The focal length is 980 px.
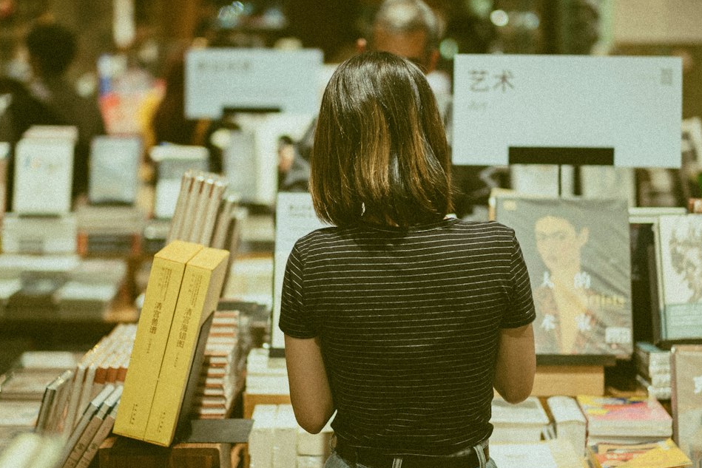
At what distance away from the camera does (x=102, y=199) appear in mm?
4657

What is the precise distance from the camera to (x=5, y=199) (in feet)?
15.1

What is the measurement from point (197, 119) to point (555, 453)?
3.81 meters

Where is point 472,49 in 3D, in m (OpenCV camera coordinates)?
(0.80, -1.21, 6.50)

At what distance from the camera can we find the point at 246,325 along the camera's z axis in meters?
2.92

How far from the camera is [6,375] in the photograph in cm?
290

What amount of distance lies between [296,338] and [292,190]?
190 cm

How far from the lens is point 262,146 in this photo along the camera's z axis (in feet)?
15.7

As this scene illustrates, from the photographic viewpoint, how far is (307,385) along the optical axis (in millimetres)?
1760

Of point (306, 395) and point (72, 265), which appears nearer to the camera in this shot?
point (306, 395)

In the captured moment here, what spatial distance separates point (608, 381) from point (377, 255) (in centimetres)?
139

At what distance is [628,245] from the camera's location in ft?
8.83

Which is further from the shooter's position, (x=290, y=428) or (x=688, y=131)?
(x=688, y=131)

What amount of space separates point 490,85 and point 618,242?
57 centimetres

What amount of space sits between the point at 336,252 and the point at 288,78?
12.9 ft

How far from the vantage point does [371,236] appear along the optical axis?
1691mm

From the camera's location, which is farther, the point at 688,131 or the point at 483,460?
the point at 688,131

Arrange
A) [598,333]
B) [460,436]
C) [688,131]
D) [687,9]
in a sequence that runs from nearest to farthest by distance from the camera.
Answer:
[460,436]
[598,333]
[688,131]
[687,9]

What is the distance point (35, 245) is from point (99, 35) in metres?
11.6

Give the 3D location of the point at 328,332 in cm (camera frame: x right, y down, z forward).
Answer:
(-4, 17, 170)

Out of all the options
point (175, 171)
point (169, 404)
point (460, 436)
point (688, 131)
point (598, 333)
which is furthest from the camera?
point (175, 171)

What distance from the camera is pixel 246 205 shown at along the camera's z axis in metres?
4.76

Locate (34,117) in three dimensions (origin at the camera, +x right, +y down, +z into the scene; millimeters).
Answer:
(-1681, -616, 5207)
